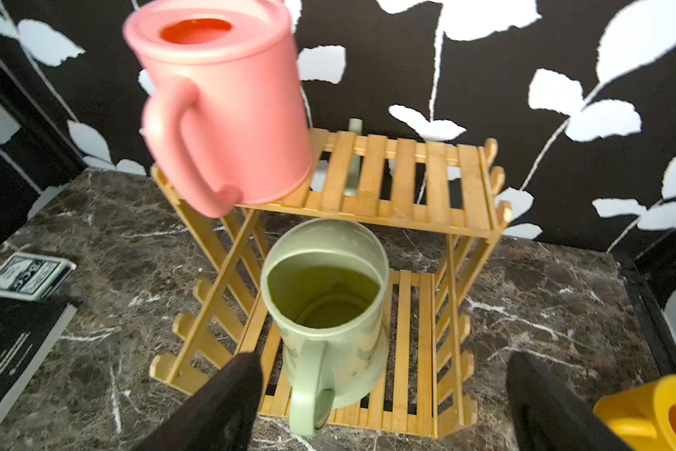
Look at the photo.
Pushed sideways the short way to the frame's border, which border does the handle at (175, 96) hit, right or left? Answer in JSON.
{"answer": "left"}
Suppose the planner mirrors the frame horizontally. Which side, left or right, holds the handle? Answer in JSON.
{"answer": "right"}
